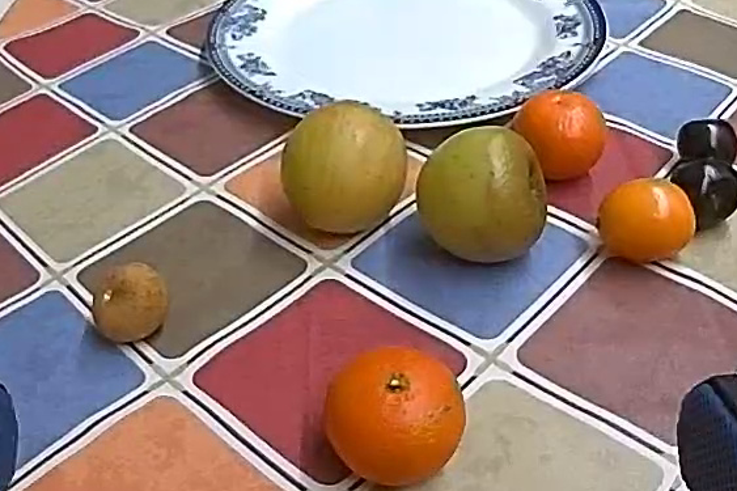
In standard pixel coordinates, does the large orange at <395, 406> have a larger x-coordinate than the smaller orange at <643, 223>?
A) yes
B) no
B) no
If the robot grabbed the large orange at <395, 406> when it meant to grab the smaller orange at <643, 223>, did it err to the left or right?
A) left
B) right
A) left
